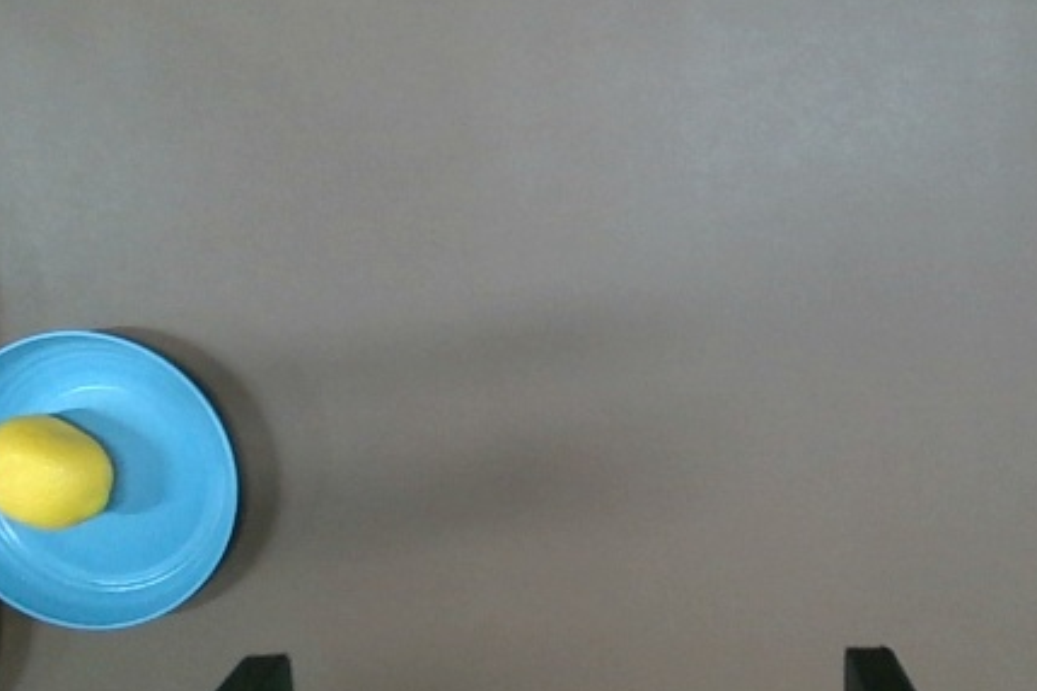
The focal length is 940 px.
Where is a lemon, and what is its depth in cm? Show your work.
Position in the image: (39, 469)
Endpoints: (42, 416), (42, 527)
Apparent size = 527 - 416 = 111 px
Real size ~ 6.7 cm
Depth = focal length * real size / apparent size = 940 * 6.7 / 111 = 56.7 cm
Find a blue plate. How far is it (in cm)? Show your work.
Position in the image: (114, 571)
Endpoints: (85, 332), (85, 626)
Apparent size = 626 - 332 = 294 px
Real size ~ 19.4 cm
Depth = focal length * real size / apparent size = 940 * 19.4 / 294 = 62.0 cm
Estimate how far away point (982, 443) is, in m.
0.60
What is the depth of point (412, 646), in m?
0.63
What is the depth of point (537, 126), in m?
0.58
